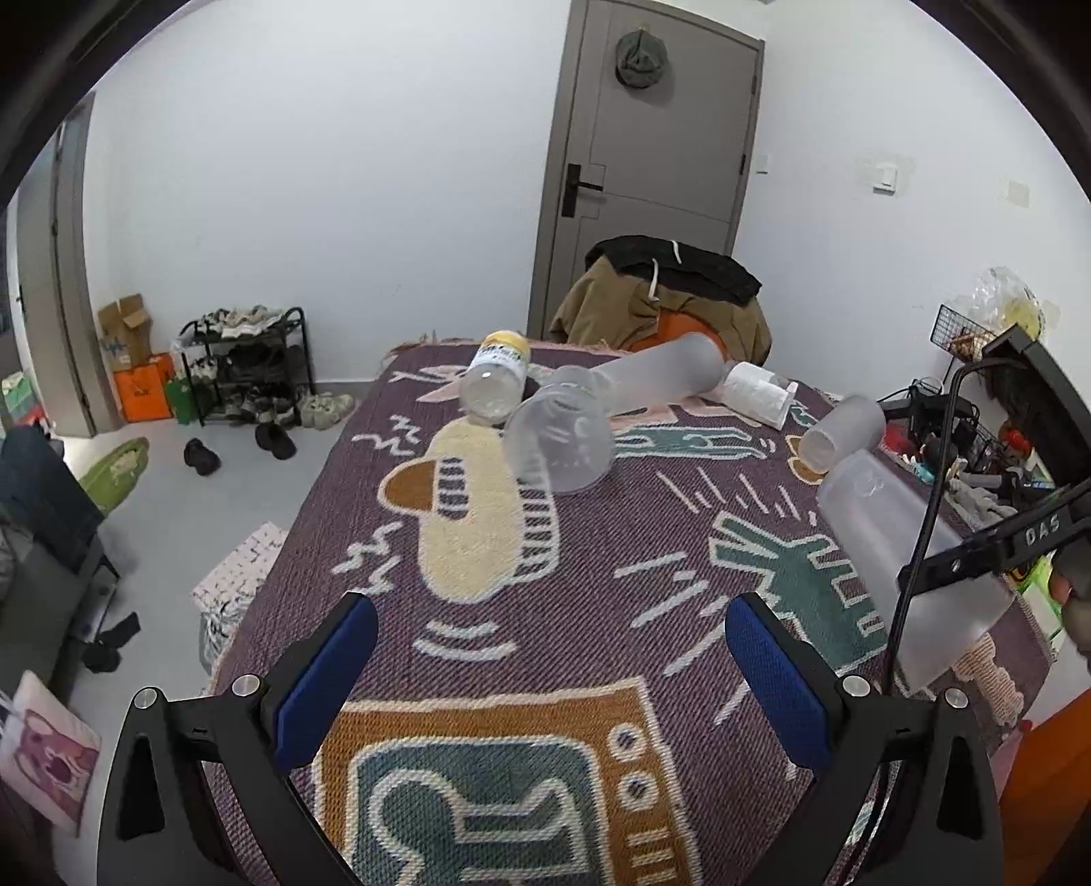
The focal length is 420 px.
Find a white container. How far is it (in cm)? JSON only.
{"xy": [490, 389], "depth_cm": 40.0}
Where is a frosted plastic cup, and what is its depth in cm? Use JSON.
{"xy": [854, 426], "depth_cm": 42.6}
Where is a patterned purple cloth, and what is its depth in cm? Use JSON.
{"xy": [524, 604], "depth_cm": 25.7}
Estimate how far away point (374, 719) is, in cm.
18.0
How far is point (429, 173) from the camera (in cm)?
129.6
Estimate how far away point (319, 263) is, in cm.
143.4
